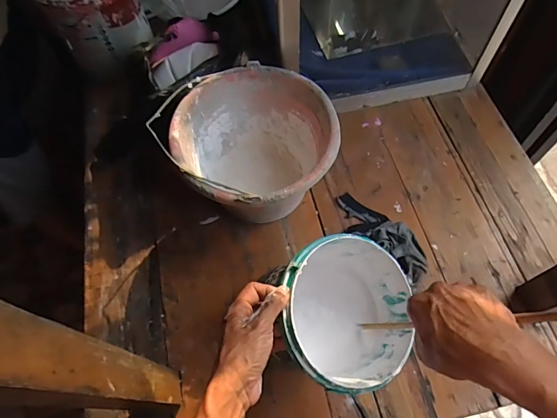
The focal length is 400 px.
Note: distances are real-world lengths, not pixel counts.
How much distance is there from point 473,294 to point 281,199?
0.860ft

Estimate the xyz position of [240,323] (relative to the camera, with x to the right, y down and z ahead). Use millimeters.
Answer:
(-37, 111, 388)

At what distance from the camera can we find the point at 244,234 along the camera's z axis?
684 mm

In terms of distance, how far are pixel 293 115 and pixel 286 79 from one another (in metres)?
0.065

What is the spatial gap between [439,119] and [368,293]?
0.427 metres

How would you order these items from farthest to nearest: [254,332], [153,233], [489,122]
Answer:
1. [489,122]
2. [153,233]
3. [254,332]

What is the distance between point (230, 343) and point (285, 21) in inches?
17.89

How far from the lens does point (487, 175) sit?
2.365ft

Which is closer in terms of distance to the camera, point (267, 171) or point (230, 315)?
point (230, 315)

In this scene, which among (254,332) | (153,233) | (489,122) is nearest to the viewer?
(254,332)

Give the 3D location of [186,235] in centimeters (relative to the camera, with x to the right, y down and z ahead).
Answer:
(-15.7, 4.6, 68.7)

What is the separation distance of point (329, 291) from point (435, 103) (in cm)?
47.8

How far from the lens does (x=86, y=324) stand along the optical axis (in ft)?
2.043

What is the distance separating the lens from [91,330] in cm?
62.0

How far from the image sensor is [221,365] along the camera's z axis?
0.360 m

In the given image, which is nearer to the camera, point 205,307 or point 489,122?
point 205,307

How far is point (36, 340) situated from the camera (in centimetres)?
25.0

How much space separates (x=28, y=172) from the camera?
982 millimetres

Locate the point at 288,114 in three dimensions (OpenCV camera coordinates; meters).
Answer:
(0.017, -0.163, 0.690)

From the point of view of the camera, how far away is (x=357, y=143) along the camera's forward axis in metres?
0.761

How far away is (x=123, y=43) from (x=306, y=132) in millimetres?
417

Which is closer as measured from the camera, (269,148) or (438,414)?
(438,414)

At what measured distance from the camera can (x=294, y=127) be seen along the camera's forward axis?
2.298 feet
